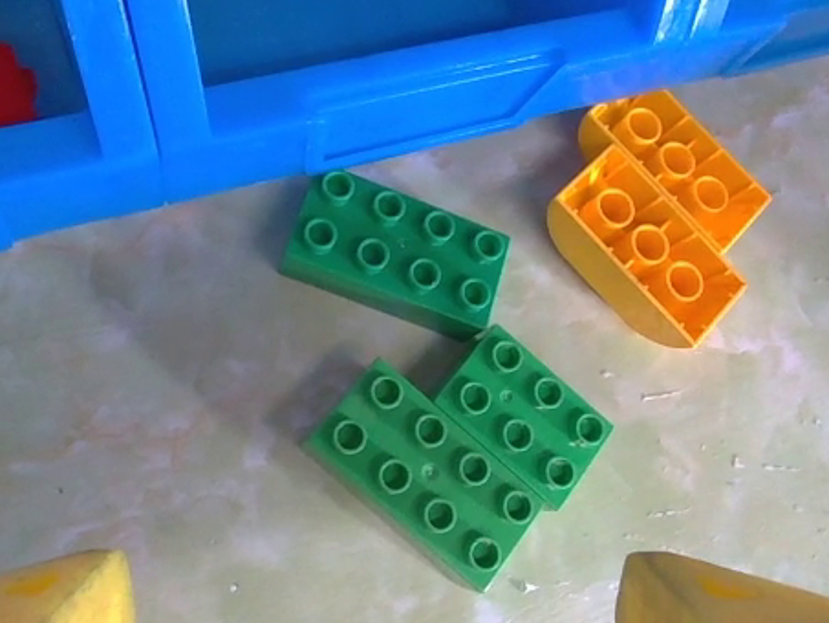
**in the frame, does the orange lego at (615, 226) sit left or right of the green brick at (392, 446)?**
right

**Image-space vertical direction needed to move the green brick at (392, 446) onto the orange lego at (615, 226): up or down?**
up

